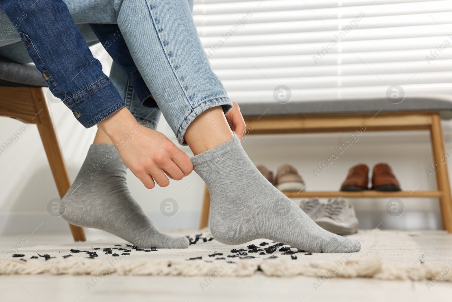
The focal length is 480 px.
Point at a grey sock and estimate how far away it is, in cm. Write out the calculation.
Location: (256, 205)
Edge pixels: (191, 160), (351, 252)
Span in pixels = √((351 - 191)² + (252 - 160)²) = 185 px
True span ≈ 29.1 cm
Depth = focal length × true span / span in pixels = 480 × 29.1 / 185 = 75.5 cm
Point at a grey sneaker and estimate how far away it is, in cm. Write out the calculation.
Location: (338, 217)
Edge pixels: (323, 209), (357, 227)
Span in pixels = √((357 - 323)² + (227 - 209)²) = 38 px
True span ≈ 10.5 cm
Depth = focal length × true span / span in pixels = 480 × 10.5 / 38 = 132.6 cm
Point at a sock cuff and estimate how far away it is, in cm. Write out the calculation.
Location: (216, 151)
Edge pixels: (191, 163), (239, 140)
Span in pixels = √((239 - 191)² + (163 - 140)²) = 53 px
True span ≈ 8.2 cm
Depth = focal length × true span / span in pixels = 480 × 8.2 / 53 = 74.3 cm
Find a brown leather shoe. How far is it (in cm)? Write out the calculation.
Location: (356, 179)
Edge pixels: (347, 190), (367, 166)
Span in pixels = √((367 - 347)² + (190 - 166)²) = 31 px
True span ≈ 10.4 cm
Depth = focal length × true span / span in pixels = 480 × 10.4 / 31 = 161.0 cm
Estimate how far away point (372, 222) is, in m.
1.737
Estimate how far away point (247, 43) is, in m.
1.980
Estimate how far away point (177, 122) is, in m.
0.714
